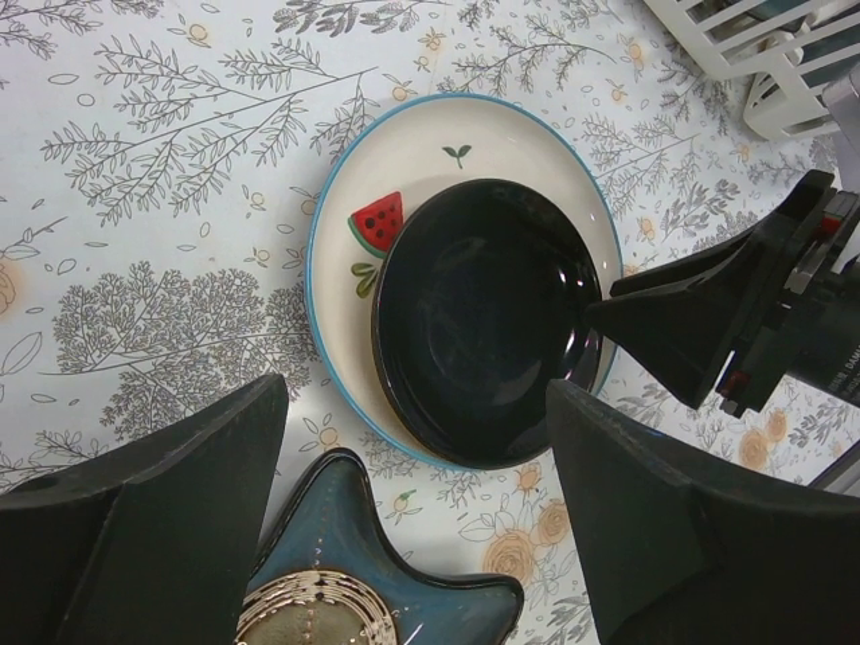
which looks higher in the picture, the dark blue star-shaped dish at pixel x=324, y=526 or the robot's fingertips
In the picture, the robot's fingertips appear higher than the dark blue star-shaped dish at pixel x=324, y=526.
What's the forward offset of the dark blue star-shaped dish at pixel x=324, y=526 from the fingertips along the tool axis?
The axial distance from the jaws to the dark blue star-shaped dish at pixel x=324, y=526 is 0.007 m.
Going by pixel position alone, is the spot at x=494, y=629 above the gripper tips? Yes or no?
No.
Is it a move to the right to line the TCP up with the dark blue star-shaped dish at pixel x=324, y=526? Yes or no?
No.
